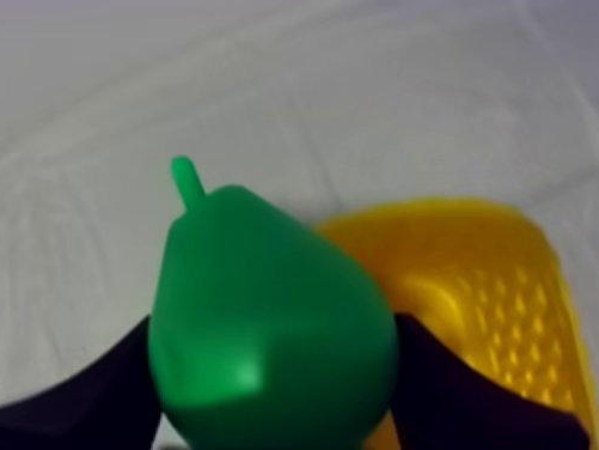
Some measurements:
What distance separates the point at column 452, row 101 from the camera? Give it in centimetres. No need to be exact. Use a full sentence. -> From the lens, the point at column 452, row 101 is about 33 cm away.
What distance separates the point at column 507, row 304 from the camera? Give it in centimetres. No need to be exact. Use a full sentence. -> From the lens, the point at column 507, row 304 is about 24 cm away.
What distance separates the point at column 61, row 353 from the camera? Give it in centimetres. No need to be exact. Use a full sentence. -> From the lens, the point at column 61, row 353 is about 30 cm away.
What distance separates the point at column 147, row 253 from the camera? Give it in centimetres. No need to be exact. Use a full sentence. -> From the lens, the point at column 147, row 253 is about 32 cm away.
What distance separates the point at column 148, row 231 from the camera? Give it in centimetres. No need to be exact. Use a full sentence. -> From the lens, the point at column 148, row 231 is about 32 cm away.
